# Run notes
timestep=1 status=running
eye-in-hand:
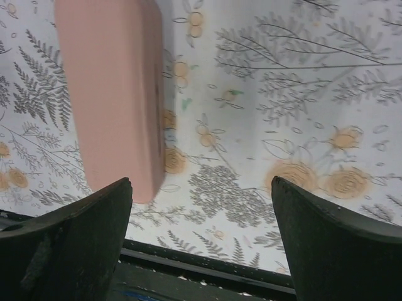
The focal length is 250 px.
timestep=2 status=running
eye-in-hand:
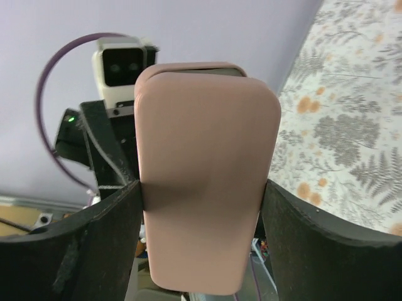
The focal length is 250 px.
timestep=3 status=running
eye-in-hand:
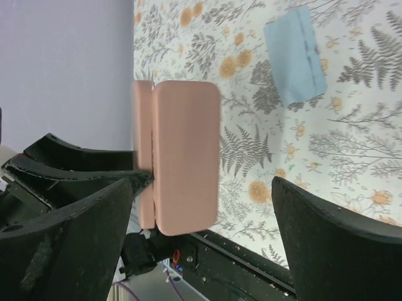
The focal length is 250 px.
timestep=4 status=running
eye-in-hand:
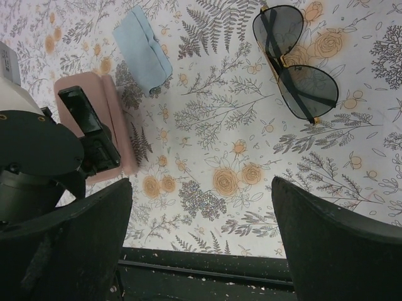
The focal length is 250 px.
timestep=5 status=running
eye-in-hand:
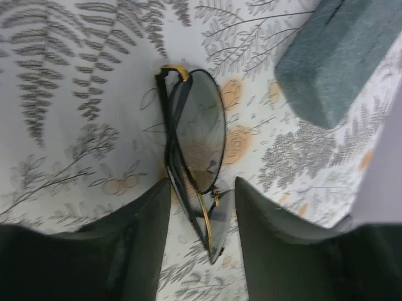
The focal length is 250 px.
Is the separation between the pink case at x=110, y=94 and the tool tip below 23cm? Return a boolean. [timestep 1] true
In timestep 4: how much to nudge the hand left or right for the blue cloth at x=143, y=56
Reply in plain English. Just about 9.4cm to the left.
